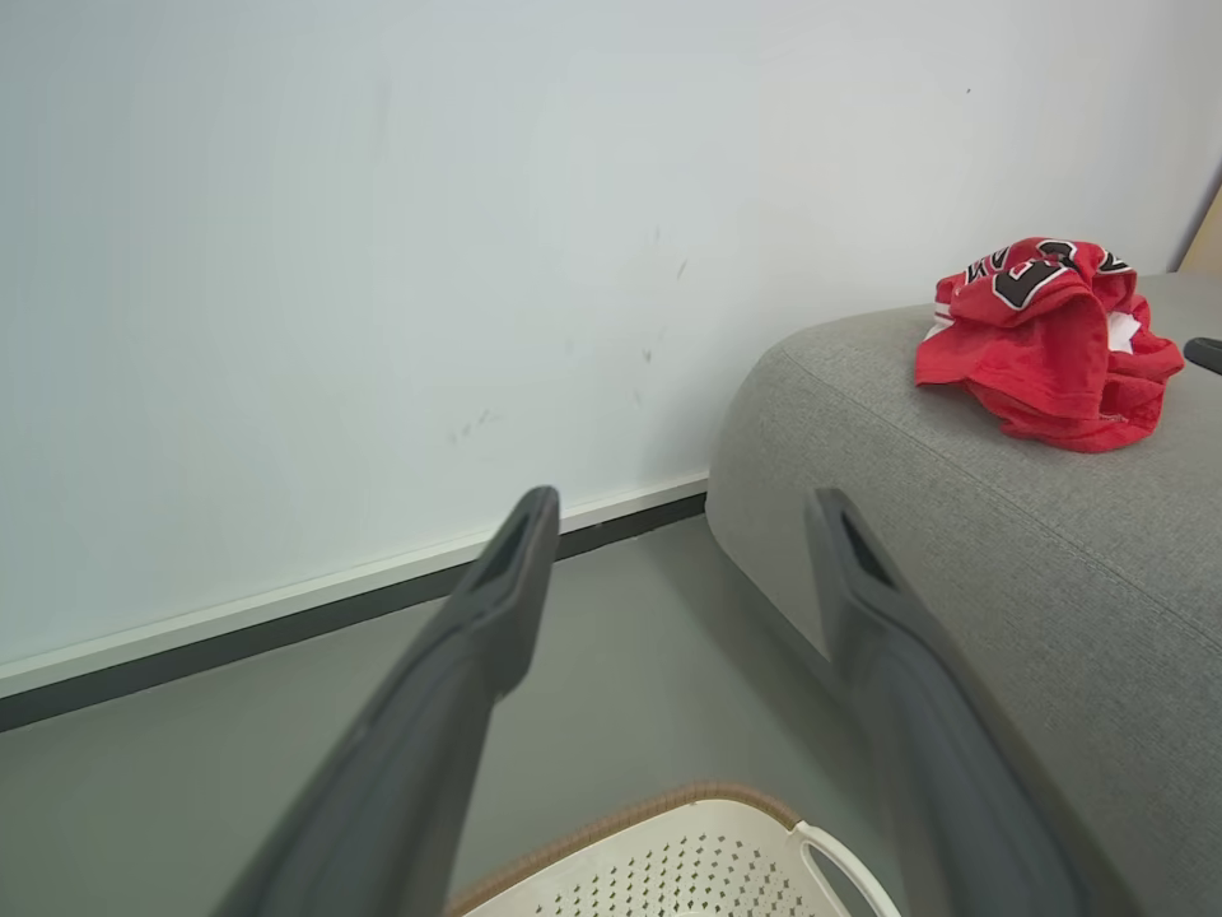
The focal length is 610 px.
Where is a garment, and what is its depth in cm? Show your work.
Position in the image: (1041, 339)
Edges: (1025, 437), (1086, 244)
Apparent span = sqrt((1086 - 1025)^2 + (437 - 244)^2) = 202 px
True span ≈ 13.7 cm
Depth = focal length * true span / apparent span = 610 * 13.7 / 202 = 41.4 cm
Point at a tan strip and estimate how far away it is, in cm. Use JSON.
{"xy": [703, 791], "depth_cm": 40.6}
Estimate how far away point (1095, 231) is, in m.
1.016
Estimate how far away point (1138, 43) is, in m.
0.808
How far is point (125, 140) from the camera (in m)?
0.350
